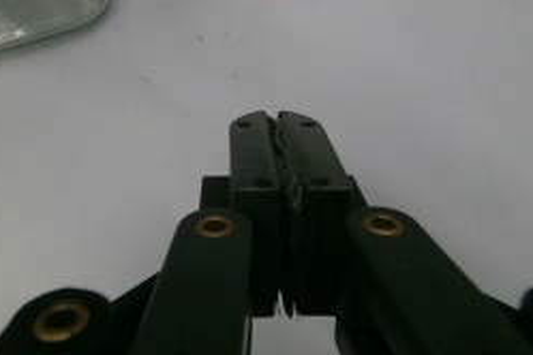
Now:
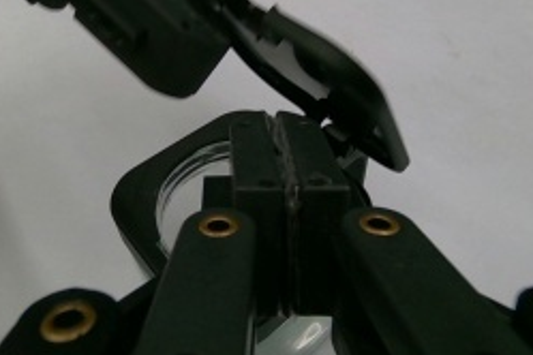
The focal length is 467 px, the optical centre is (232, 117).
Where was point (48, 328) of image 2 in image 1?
on the gripper
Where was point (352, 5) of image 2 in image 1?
out of view
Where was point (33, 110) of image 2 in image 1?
out of view
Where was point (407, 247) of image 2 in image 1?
on the gripper
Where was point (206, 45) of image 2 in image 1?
moved
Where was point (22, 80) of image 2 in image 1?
out of view
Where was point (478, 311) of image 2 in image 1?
on the gripper
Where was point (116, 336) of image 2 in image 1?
on the gripper
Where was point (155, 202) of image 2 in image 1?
out of view
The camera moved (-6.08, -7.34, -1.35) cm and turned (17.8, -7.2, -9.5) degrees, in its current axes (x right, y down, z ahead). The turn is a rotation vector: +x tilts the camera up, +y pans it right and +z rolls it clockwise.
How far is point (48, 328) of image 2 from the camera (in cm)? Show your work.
Same point in image 1: it moves with the camera, so can't triangulate
Depth by eye: about 5.3 cm
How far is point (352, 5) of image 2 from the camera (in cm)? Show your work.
Same point in image 1: out of view, so can't triangulate
Depth by eye: about 38.9 cm
